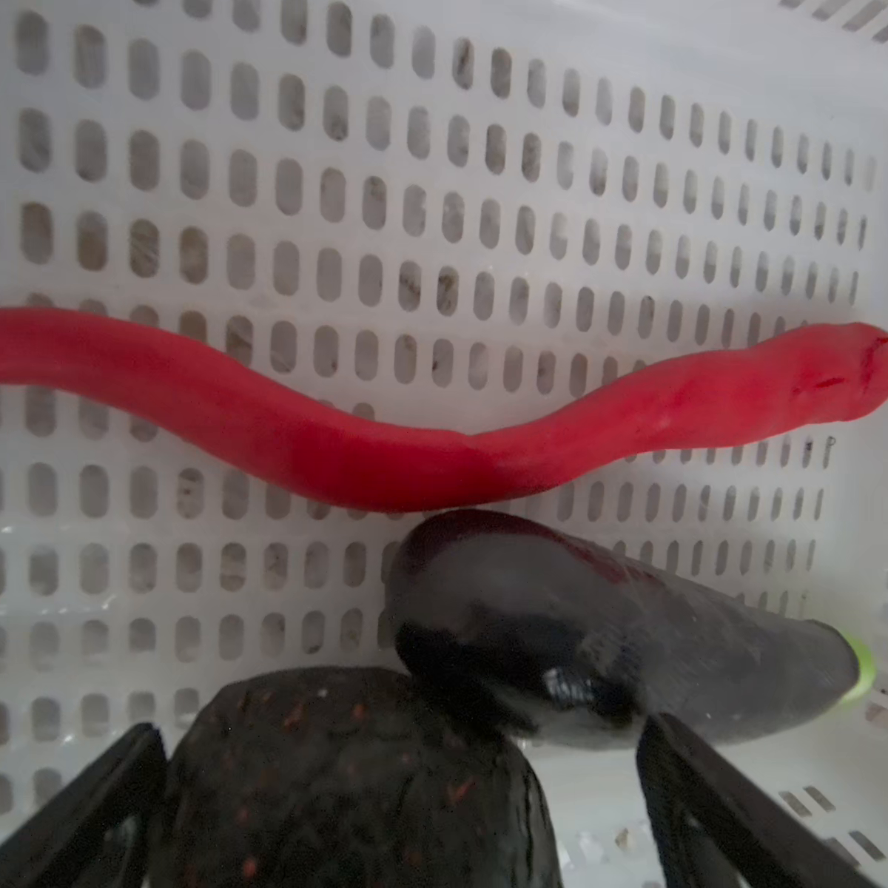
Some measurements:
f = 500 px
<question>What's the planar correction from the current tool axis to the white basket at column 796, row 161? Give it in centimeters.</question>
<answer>In the tool frame, pointing the fingers straight at the white basket at column 796, row 161 calls for a shift of 11.3 centimeters to the right and 9.7 centimeters up.</answer>
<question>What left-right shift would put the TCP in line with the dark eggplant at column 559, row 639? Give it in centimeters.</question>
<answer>It comes to 2.9 centimeters to the right.</answer>
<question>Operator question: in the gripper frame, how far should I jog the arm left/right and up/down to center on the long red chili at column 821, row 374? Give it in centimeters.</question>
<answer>It's 11.1 centimeters to the right and 5.0 centimeters up.</answer>
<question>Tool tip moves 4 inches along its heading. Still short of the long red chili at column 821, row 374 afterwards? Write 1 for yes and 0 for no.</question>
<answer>0</answer>
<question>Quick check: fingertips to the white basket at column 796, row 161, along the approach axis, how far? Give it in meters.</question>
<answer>0.098 meters from the fingertips.</answer>
